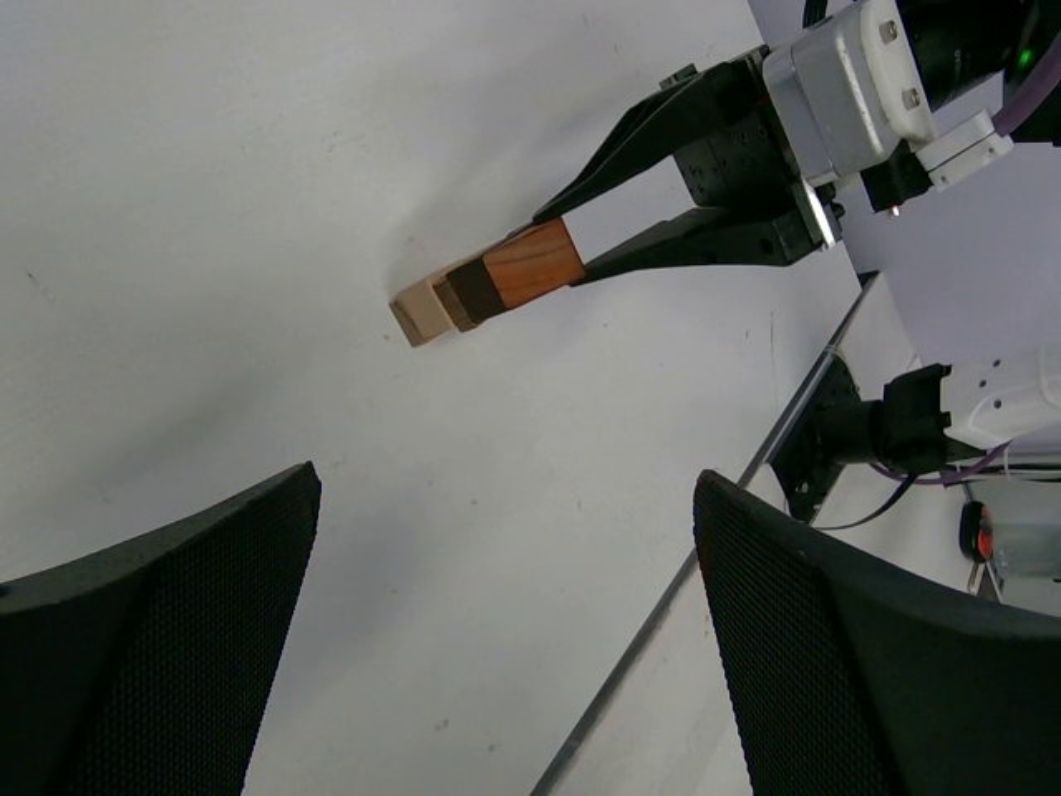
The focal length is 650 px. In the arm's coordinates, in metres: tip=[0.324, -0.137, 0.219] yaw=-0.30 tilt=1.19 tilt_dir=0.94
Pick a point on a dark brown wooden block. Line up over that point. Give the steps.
Dark brown wooden block: at (468, 289)
Spot straight below the gripper: (246, 501)
Gap right in the picture ≈ 0.078 m
Gap up in the picture ≈ 0.106 m
Picture right, in the arm's axes = (cos(yaw), sin(yaw)) = (cos(-0.30), sin(-0.30)) = (0.955, -0.296)
Picture up, in the arm's axes = (-sin(yaw), cos(yaw)) = (0.296, 0.955)
Move = gap right × picture right + gap up × picture up = 0.078 × (0.955, -0.296) + 0.106 × (0.296, 0.955) = (0.106, 0.078) m
New position = tip + move = (0.324, -0.137) + (0.106, 0.078) = (0.430, -0.059) m
Length of the move = √(0.106² + 0.078²) = 0.132 m
Lined up before moving (within 0.02 m)? 0.132 ≥ 0.02, so no
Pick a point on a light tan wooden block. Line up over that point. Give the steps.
Light tan wooden block: at (423, 310)
Spot straight below the gripper: (246, 501)
Gap right in the picture ≈ 0.076 m
Gap up in the picture ≈ 0.105 m
Picture right, in the arm's axes = (cos(yaw), sin(yaw)) = (cos(-0.30), sin(-0.30)) = (0.955, -0.296)
Picture up, in the arm's axes = (-sin(yaw), cos(yaw)) = (0.296, 0.955)
Move = gap right × picture right + gap up × picture up = 0.076 × (0.955, -0.296) + 0.105 × (0.296, 0.955) = (0.104, 0.078) m
New position = tip + move = (0.324, -0.137) + (0.104, 0.078) = (0.428, -0.059) m
Length of the move = √(0.104² + 0.078²) = 0.130 m
Lined up before moving (within 0.02 m)? 0.130 ≥ 0.02, so no
